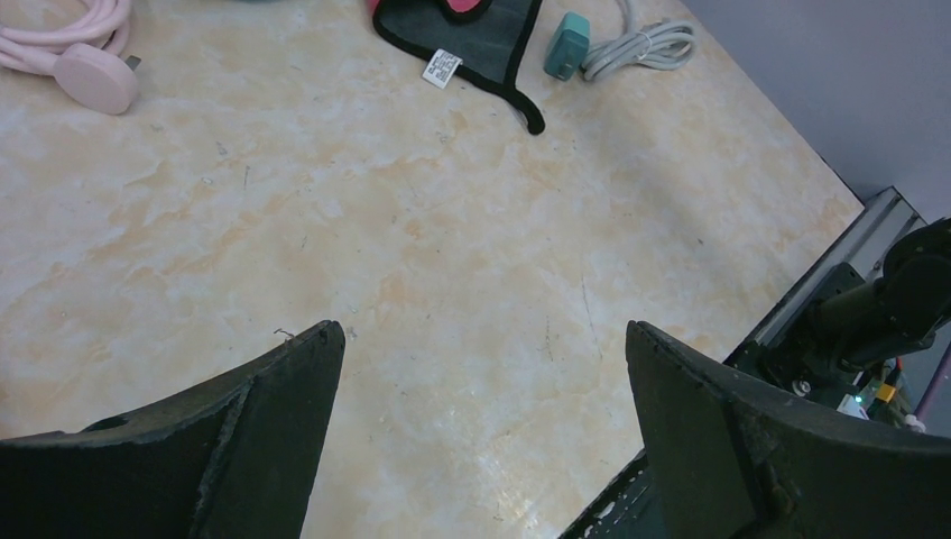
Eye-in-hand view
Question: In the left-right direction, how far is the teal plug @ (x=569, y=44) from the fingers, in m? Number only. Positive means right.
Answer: 0.076

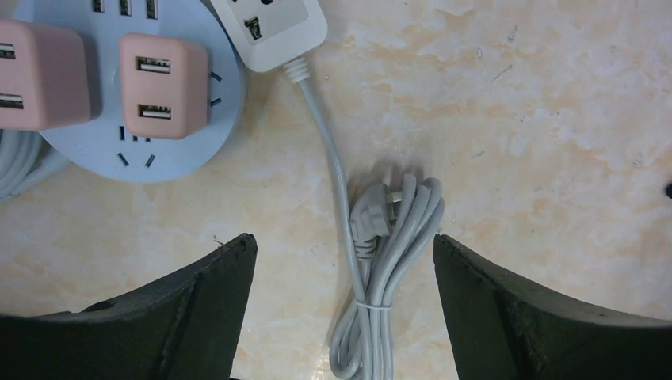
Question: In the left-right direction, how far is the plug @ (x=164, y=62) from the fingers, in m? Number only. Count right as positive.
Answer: -0.069

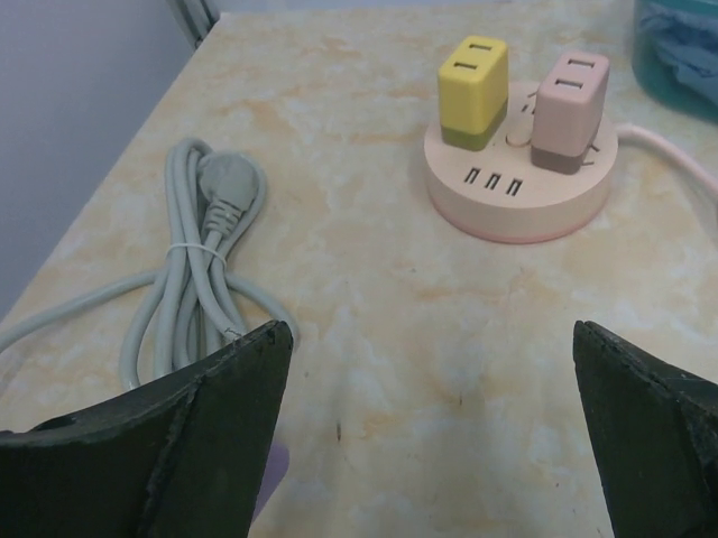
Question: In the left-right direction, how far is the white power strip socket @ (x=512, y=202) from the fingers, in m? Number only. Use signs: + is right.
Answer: 0.042

